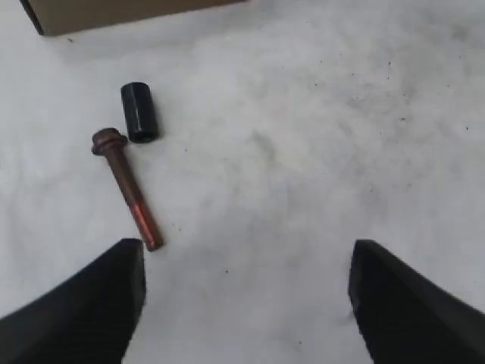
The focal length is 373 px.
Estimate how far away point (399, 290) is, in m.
0.09
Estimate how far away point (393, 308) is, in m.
0.09
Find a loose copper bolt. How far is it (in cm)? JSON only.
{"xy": [127, 190], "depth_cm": 20.5}
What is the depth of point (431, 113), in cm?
26.3
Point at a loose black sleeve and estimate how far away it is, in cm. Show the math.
Pixel: (138, 113)
Edges: (134, 82), (145, 143)
Size in the image = sqrt((145 - 134)^2 + (143 - 82)^2) = 62 px
Actual size: about 3.6 cm
Depth = focal length * actual size / size in the image = 373 * 3.6 / 62 = 21.7 cm
